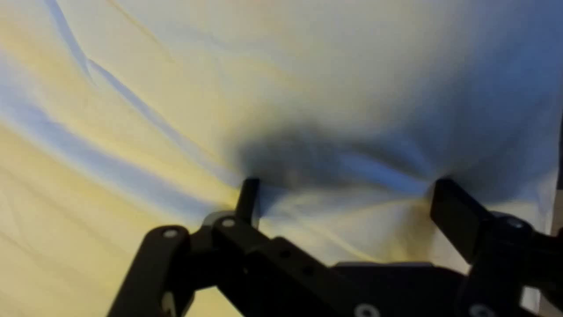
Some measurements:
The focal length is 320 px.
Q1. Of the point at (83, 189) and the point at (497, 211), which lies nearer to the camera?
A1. The point at (497, 211) is the nearer one.

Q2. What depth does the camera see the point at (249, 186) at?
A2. Its depth is about 5.8 inches.

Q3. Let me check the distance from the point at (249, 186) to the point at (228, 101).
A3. The distance is about 1.6 inches.

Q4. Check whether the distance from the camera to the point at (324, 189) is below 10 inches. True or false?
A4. true

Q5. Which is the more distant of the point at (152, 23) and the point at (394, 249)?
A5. The point at (394, 249).

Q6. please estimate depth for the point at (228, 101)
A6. Estimated at 6.0 inches.

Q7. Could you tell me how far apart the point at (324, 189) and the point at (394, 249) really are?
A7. Straight line: 1.9 inches.

